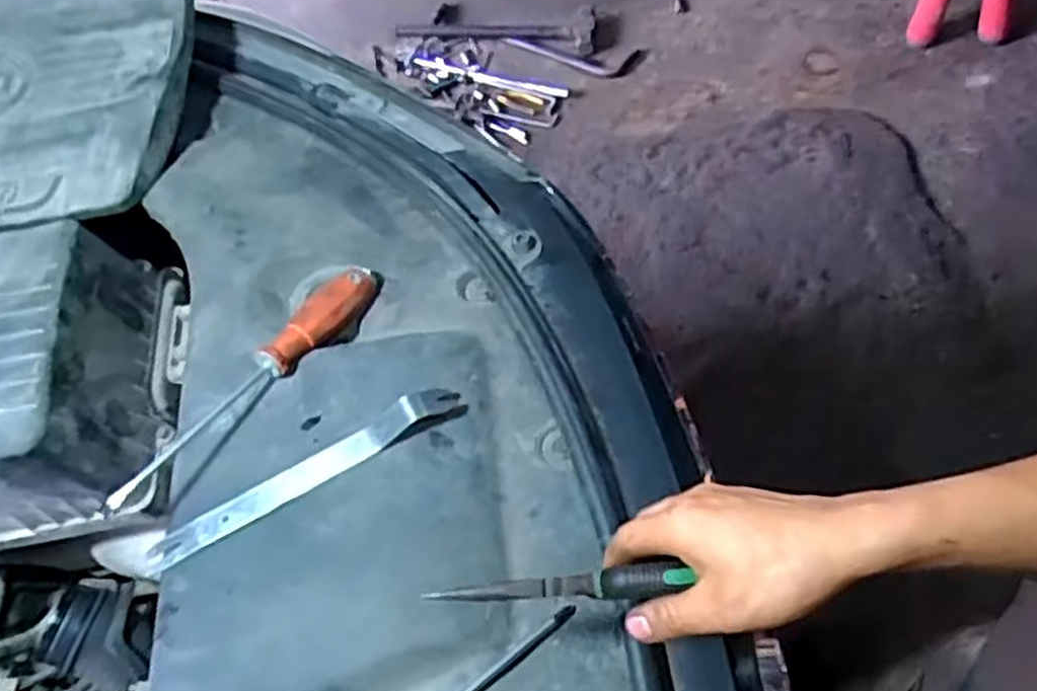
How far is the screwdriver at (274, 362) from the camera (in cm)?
60.5
